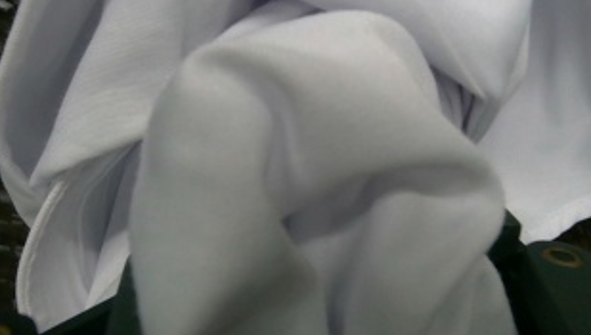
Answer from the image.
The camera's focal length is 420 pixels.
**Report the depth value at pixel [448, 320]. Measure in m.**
approximately 0.062 metres

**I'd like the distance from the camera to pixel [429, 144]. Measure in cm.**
approximately 6.2 centimetres

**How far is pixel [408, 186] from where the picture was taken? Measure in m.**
approximately 0.063 metres

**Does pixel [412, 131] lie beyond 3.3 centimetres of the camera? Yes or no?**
yes

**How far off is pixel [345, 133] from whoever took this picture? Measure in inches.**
approximately 2.4 inches

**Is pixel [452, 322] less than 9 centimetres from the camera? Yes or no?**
yes

